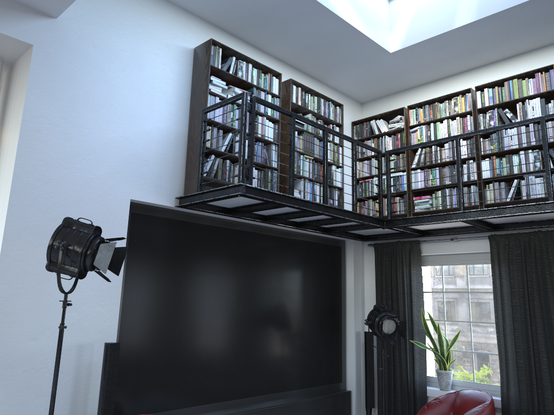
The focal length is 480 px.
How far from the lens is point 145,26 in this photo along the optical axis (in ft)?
15.3

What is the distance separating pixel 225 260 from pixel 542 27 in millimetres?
4236

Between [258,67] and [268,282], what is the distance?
2.45 m

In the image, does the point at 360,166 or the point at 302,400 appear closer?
the point at 302,400

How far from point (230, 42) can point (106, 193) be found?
2.35 meters

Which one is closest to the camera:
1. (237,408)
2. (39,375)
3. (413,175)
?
(39,375)

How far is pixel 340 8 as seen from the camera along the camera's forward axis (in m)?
5.10

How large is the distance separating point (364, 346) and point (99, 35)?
496cm

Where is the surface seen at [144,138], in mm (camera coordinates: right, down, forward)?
(-1232, -464, 4466)

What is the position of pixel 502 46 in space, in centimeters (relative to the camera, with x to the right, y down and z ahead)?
(263, -165, 557)

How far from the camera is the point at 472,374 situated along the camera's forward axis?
5.59 meters

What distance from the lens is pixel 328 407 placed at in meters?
5.83

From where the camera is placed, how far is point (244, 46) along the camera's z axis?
560 cm

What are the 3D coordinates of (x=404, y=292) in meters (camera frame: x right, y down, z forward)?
(1.62, 1.32, 6.11)

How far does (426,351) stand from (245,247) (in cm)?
272

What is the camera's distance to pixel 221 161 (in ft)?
15.6

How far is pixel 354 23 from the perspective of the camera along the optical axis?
527 centimetres

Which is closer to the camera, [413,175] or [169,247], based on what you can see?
[169,247]

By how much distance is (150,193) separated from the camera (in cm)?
443

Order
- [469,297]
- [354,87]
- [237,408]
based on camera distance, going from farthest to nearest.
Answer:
[354,87] > [469,297] > [237,408]

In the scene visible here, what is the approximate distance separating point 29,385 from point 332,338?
3.72 meters

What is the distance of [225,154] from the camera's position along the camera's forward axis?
4.82 metres

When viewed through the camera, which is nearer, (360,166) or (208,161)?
(208,161)
